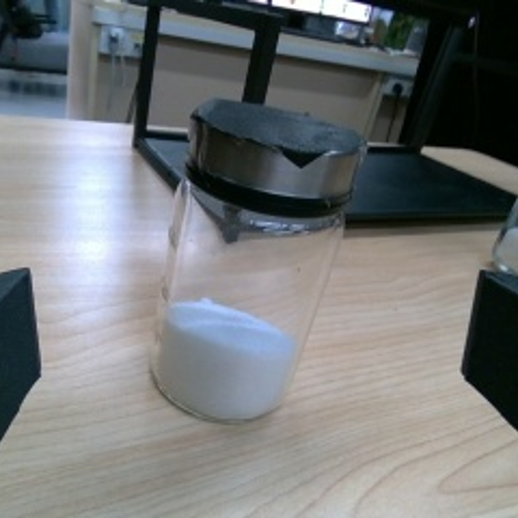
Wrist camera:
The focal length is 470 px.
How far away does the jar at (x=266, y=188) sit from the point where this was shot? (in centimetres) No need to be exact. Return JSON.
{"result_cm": 13}

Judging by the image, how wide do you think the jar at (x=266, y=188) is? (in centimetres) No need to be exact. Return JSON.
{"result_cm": 5}

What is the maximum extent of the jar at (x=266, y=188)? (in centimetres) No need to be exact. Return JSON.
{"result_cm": 11}

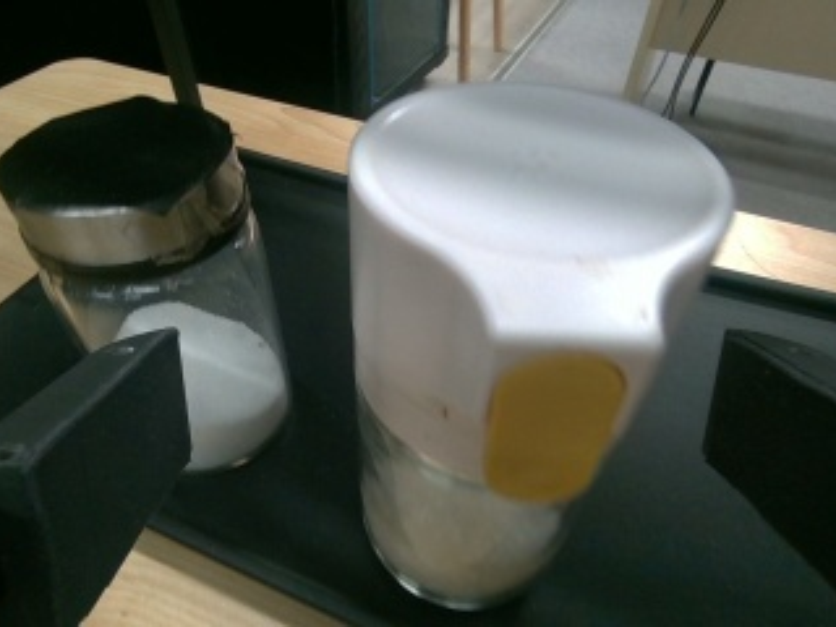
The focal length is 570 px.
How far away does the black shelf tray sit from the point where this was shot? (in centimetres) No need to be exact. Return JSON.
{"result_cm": 17}

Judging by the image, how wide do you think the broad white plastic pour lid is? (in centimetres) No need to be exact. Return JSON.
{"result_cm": 5}

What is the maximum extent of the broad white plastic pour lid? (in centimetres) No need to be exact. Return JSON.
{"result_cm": 7}

